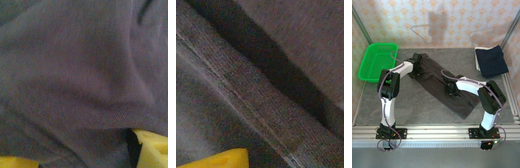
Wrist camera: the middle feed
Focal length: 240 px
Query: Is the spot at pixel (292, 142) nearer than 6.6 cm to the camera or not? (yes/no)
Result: no
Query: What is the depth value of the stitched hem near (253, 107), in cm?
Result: I'd say 9.3 cm.
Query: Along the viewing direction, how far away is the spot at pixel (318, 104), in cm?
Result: 9.5 cm, roughly.
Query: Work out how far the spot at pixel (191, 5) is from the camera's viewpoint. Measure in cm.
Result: Looks like 9.5 cm.
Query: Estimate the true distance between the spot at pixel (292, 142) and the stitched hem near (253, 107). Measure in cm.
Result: Straight line: 2.0 cm.
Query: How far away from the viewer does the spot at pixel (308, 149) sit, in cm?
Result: Roughly 9.2 cm.
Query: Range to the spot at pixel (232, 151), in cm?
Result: Somewhere near 9.0 cm.
